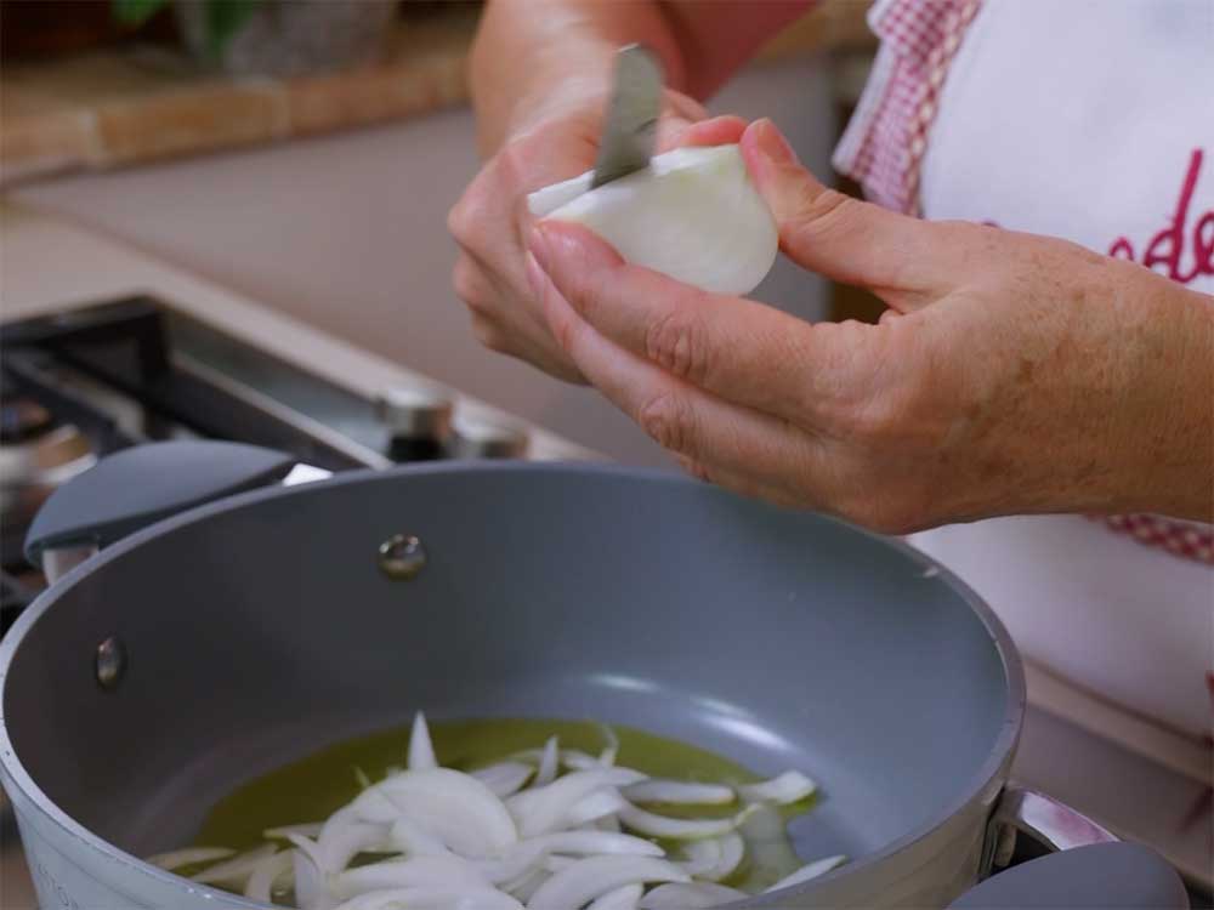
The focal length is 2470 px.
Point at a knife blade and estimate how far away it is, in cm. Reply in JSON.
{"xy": [630, 115], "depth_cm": 71.3}
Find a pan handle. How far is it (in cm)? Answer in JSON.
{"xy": [145, 494], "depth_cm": 85.3}
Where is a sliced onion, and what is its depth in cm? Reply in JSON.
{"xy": [676, 216], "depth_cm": 73.1}
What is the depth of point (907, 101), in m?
1.01
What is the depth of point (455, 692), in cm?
88.9
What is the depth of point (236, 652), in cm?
85.2
